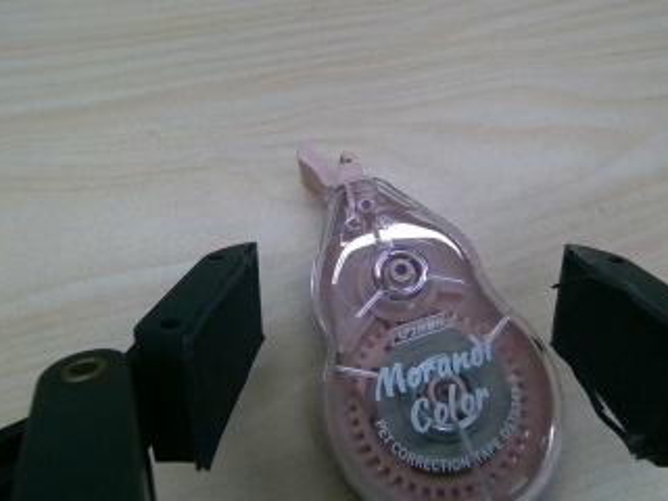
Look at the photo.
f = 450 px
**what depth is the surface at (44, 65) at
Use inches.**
6.1

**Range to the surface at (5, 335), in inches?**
4.6

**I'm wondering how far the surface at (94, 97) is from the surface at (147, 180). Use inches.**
1.5

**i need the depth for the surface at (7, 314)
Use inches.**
4.7

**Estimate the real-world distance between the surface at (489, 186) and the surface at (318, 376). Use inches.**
2.9

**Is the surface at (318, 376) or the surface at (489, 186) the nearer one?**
surface at (318, 376)

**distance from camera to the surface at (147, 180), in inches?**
5.3

